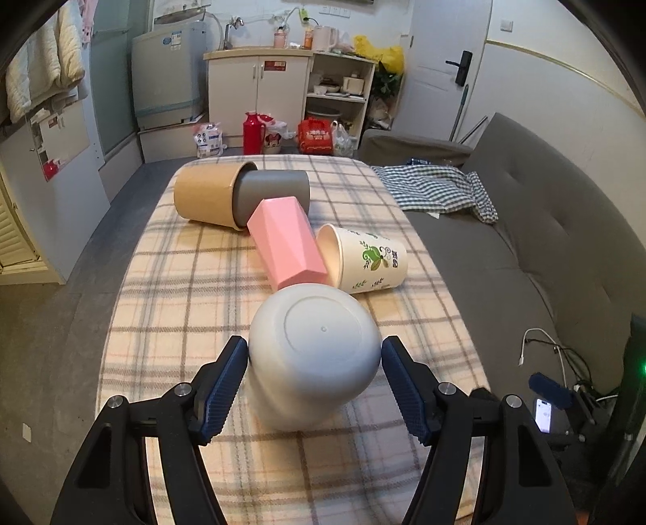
Which has the larger depth value, the pink faceted cup located at (287, 246) or the plain white cup located at (315, 351)?
[A] the pink faceted cup
[B] the plain white cup
[A]
Let me know whether the plain white cup located at (315, 351) exceeds 4 inches in width.
[A] Yes
[B] No
[B]
Along the viewing direction, how far away is the plaid table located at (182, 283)?
[A] 4.7 inches
[B] 9.5 inches
[B]
